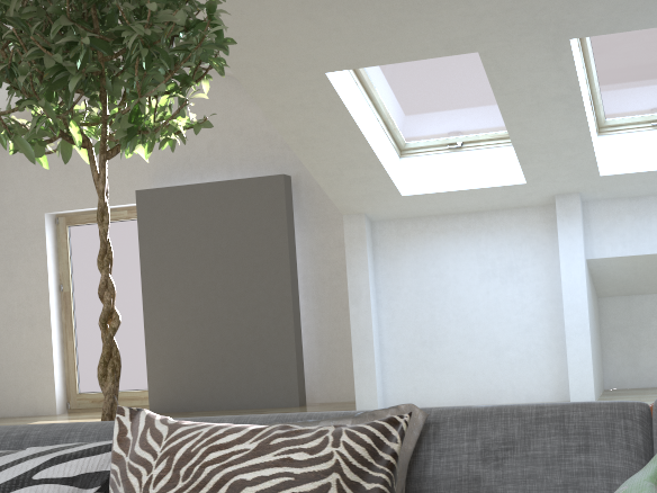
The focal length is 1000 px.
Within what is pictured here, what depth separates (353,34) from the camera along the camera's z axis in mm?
6347

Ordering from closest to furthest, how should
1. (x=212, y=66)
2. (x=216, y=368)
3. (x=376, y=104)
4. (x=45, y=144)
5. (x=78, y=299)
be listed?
(x=45, y=144), (x=212, y=66), (x=376, y=104), (x=216, y=368), (x=78, y=299)

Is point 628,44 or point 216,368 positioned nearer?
point 628,44

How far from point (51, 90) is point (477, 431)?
1.31 metres

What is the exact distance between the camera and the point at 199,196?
10011 mm

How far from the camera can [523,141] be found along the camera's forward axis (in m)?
7.38

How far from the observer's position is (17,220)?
1110 cm

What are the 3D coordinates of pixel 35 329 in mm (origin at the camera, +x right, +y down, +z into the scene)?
(-3122, 892, 10975)

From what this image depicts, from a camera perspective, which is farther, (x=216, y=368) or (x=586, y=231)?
(x=216, y=368)

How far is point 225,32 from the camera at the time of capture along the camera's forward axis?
21.1 feet

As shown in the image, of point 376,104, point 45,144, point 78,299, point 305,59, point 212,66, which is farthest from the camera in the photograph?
point 78,299

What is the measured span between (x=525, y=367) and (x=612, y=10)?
3.42 m

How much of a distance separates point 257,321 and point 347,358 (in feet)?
3.10

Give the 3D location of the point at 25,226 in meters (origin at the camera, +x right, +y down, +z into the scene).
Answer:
(-3.24, -0.20, 11.06)

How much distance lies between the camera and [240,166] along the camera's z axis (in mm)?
10227

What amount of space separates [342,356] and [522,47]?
4.31 meters

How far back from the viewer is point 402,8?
6.07 meters

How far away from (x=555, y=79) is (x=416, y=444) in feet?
16.9

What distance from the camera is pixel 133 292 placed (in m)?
10.8

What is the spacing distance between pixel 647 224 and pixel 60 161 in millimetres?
6231

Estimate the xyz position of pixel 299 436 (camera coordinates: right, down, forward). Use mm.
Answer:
(-46, 312, 1640)

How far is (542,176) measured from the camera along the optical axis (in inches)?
309
